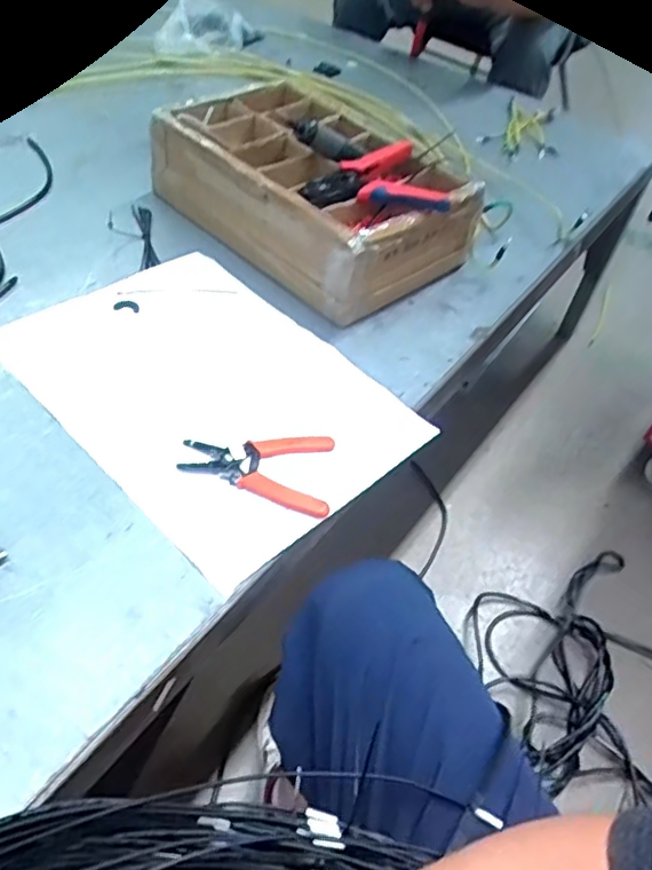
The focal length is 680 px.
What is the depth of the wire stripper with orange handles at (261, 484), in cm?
67.0
